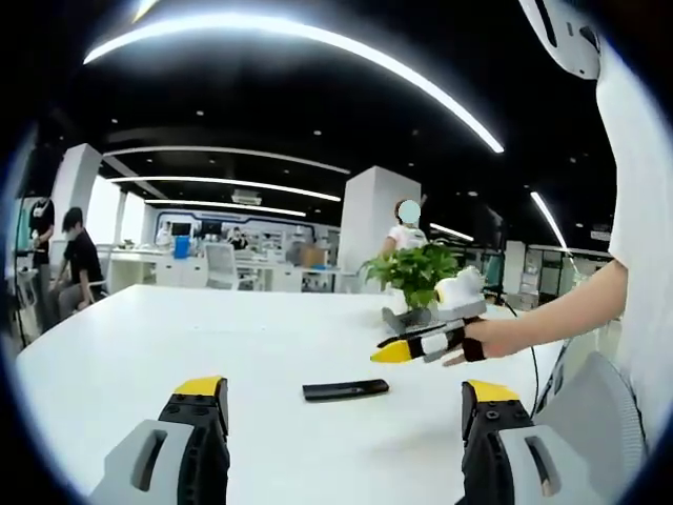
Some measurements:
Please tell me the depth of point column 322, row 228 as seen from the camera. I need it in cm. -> Somewhere near 480.4 cm.
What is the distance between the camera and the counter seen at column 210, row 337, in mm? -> Around 463 mm.
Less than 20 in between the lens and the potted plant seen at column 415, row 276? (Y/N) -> N.
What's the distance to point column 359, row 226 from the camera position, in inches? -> 135.1 in.
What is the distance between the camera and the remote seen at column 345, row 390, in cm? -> Its depth is about 32.8 cm.
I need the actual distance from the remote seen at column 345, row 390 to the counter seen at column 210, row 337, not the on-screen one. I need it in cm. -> It's about 36.6 cm.
